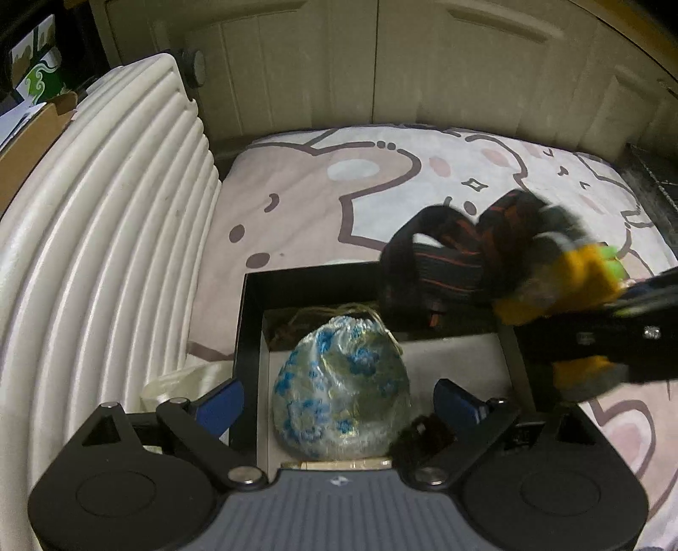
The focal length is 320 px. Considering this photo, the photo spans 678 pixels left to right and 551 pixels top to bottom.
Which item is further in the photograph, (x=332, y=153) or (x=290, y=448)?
(x=332, y=153)

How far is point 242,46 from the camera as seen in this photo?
1.005ft

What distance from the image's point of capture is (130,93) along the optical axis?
0.532 ft

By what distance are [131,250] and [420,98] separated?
443mm

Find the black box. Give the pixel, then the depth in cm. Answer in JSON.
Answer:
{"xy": [250, 339], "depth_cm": 20.4}

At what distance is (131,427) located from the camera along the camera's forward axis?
7.1cm

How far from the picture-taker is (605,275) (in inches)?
3.45

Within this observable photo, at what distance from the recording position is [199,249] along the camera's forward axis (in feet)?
1.03

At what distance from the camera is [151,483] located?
0.05 meters

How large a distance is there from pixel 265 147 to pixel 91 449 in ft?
1.48

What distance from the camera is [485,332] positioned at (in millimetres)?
238

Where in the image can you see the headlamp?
[507,237]

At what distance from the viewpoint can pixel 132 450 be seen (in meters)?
0.06

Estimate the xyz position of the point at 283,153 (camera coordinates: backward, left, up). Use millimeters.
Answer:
(-400, 75, 215)

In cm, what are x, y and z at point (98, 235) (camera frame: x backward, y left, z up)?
(-15.1, 14.6, 4.5)

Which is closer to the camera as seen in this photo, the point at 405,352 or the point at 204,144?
the point at 405,352

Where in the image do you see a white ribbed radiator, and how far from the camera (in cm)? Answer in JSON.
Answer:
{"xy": [98, 263], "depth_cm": 15.1}

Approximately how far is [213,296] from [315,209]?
5.66 inches

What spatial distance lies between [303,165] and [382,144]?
0.386 ft

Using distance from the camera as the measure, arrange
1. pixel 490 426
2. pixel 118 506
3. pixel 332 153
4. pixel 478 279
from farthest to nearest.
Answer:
pixel 332 153, pixel 478 279, pixel 490 426, pixel 118 506
